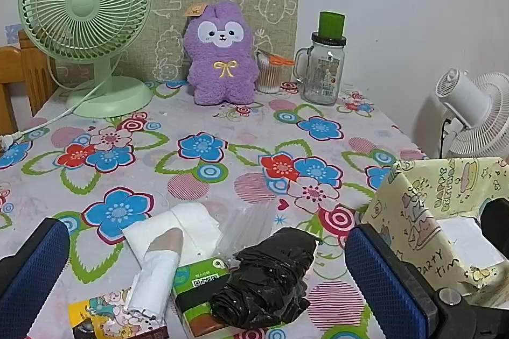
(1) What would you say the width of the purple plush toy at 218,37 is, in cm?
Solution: 12.3 cm
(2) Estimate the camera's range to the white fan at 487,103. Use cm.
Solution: 64.5 cm
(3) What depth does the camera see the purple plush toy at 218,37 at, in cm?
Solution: 63.4 cm
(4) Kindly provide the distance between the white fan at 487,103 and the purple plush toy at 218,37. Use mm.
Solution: 736 mm
